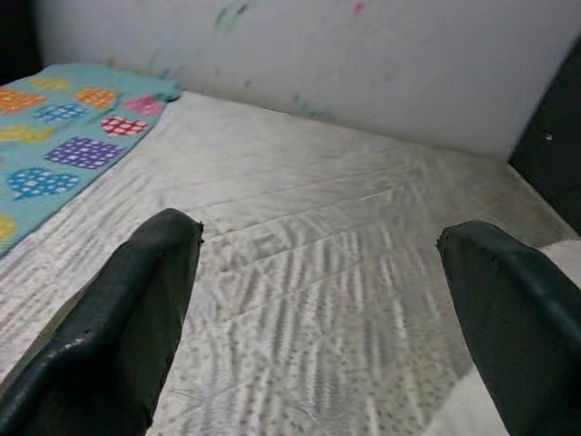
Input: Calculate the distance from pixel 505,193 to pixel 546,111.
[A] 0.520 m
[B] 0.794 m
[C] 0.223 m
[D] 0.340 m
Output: D
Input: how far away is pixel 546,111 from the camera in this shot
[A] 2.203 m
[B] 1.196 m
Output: B
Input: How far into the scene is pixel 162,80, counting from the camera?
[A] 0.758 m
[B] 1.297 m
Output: B
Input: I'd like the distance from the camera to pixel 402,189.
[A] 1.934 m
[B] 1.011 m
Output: B
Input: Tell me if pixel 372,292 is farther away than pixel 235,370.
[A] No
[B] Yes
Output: B
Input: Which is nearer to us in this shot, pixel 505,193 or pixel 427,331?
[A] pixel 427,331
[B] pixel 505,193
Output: A
